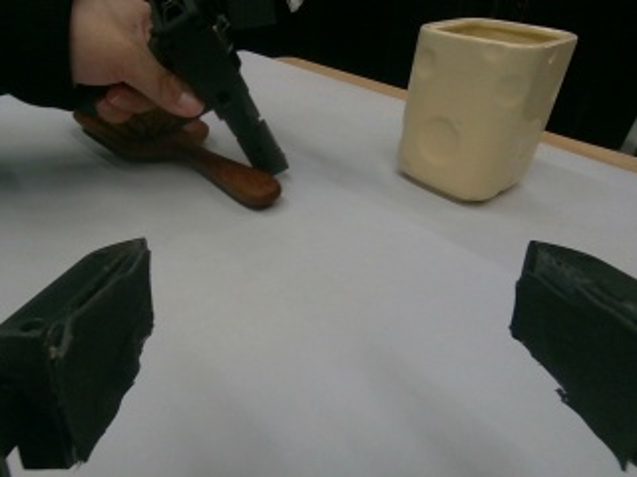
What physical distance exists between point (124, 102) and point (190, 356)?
0.584ft

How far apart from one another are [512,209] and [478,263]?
0.08m

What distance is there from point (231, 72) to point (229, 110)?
0.079 ft

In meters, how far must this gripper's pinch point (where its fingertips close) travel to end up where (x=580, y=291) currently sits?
0.06

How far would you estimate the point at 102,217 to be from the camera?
0.913 feet

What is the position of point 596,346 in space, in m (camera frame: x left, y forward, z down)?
(-0.045, 0.074, 0.018)

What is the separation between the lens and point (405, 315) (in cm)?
22.5

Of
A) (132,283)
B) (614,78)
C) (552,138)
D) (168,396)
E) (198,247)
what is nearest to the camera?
(132,283)

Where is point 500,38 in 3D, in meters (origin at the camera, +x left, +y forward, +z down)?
(-0.133, 0.325, -0.147)

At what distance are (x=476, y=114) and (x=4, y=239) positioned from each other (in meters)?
0.30

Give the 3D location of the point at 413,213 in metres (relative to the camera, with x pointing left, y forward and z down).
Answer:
(-0.065, 0.306, -0.017)

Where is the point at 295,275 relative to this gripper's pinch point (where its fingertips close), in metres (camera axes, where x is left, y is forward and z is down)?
(0.014, 0.132, 0.014)

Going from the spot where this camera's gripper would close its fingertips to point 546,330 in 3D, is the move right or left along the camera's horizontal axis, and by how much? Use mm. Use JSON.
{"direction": "right", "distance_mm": 43}

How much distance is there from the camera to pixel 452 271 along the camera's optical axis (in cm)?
25.7

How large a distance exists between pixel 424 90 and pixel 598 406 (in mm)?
262

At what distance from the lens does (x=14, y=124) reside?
0.40 metres

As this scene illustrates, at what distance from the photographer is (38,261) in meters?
0.24

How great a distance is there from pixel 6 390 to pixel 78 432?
0.48 inches

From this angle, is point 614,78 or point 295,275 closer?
point 295,275

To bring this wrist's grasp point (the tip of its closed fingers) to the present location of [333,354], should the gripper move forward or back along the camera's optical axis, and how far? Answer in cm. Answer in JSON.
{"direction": "forward", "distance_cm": 8.8}

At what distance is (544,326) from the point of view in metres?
0.09

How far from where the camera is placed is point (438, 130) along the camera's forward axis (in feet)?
1.00

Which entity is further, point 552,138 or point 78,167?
point 552,138

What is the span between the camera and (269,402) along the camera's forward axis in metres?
0.18

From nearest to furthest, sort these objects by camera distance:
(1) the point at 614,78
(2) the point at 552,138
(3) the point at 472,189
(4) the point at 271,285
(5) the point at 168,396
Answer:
(5) the point at 168,396 → (4) the point at 271,285 → (3) the point at 472,189 → (2) the point at 552,138 → (1) the point at 614,78

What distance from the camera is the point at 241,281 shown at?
0.779 feet

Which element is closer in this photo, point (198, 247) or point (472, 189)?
point (198, 247)
